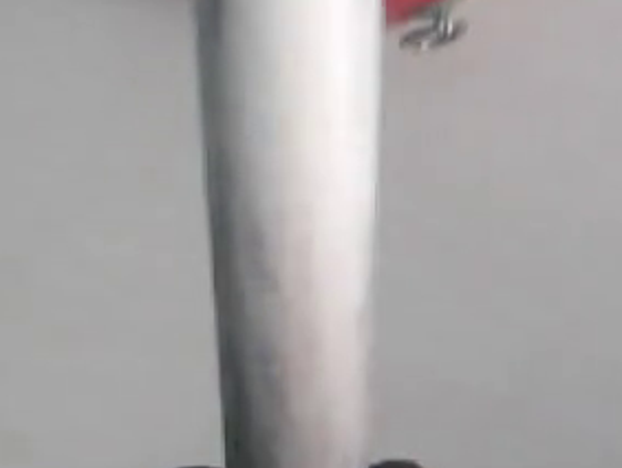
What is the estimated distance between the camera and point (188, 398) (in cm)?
36.8

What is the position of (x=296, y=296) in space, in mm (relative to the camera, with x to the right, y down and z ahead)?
(-1, 5, 92)

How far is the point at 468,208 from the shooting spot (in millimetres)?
365

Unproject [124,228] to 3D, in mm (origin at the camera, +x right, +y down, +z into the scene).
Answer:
(-64, -2, 372)

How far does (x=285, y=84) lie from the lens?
0.280ft

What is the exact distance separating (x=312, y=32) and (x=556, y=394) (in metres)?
0.296

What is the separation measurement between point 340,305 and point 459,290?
10.82 inches

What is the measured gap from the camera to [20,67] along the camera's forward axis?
1.233 ft

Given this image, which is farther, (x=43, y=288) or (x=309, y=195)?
(x=43, y=288)

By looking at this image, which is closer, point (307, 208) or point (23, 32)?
point (307, 208)

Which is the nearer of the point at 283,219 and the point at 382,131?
the point at 283,219

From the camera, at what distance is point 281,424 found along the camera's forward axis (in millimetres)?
97

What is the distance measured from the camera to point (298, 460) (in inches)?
3.88

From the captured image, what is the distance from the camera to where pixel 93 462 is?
0.368 metres

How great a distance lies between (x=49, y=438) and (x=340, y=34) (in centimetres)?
31.1

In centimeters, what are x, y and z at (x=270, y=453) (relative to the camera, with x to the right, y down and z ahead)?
(-0.4, 2.0, 9.9)

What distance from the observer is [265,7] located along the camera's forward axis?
0.083 m

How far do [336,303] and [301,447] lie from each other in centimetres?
1.4

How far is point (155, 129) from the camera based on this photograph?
0.372m

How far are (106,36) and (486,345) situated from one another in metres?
0.167

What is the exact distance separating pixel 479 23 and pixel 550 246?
7.8 cm
